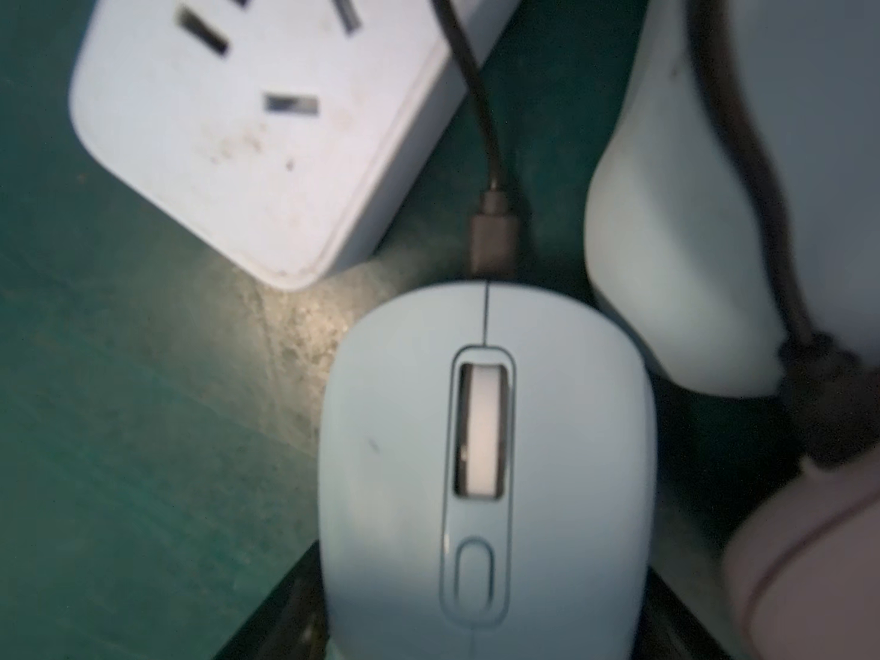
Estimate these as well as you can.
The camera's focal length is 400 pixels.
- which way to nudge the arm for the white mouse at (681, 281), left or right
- right
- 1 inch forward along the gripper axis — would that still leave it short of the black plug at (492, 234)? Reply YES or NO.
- NO
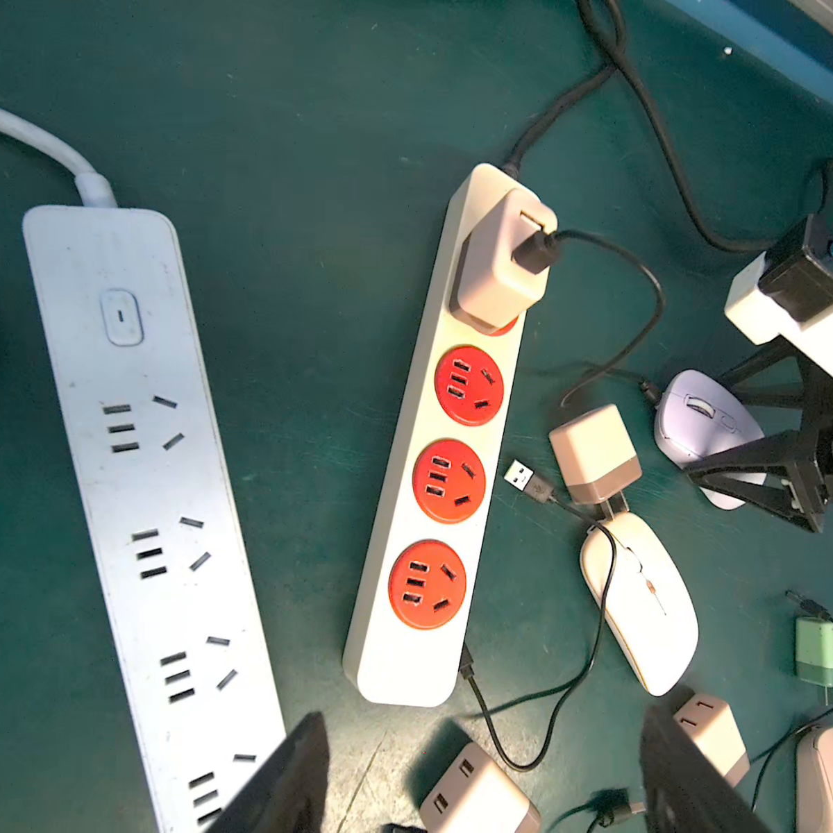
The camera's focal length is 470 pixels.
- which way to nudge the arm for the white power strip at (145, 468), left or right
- left
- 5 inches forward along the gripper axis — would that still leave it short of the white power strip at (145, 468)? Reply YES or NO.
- NO
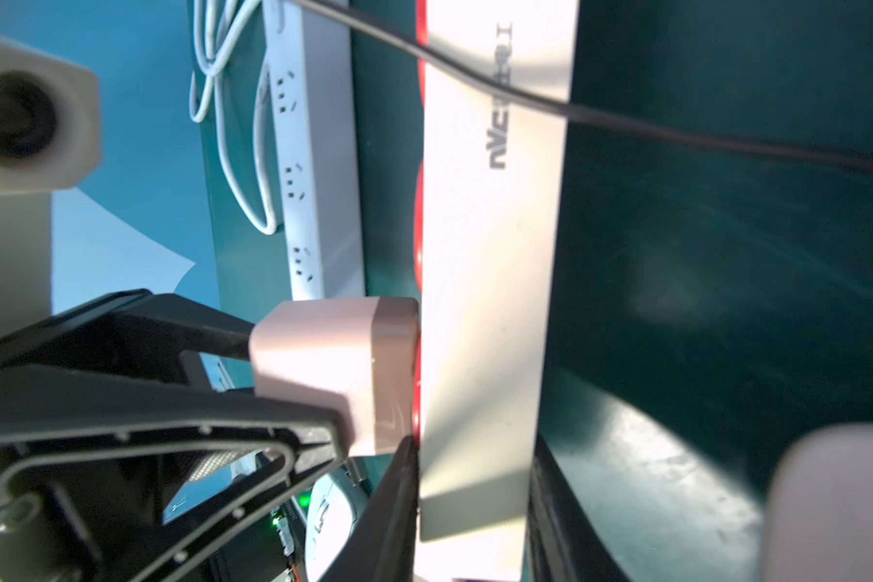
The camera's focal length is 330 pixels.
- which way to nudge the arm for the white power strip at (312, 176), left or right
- left
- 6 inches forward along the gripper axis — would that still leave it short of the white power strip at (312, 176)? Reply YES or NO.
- NO
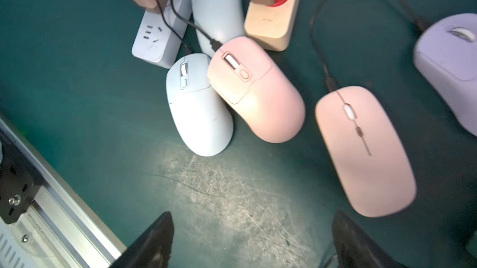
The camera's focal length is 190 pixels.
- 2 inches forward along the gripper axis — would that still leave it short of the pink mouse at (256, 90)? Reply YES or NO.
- YES
